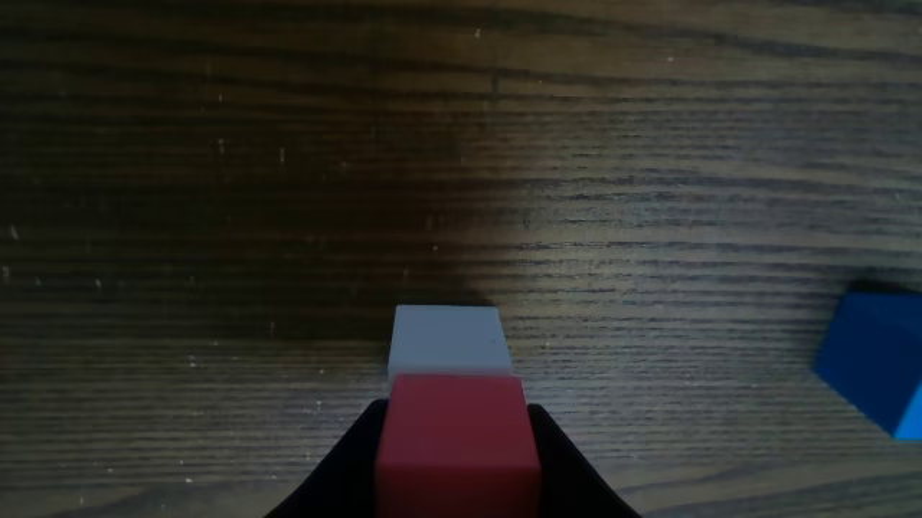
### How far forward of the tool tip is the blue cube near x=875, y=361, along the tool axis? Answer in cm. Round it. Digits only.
2

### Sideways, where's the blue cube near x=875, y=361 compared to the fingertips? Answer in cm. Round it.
right: 10

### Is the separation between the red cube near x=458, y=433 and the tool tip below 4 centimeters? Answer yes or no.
yes

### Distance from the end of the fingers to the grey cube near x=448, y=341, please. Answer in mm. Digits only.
19

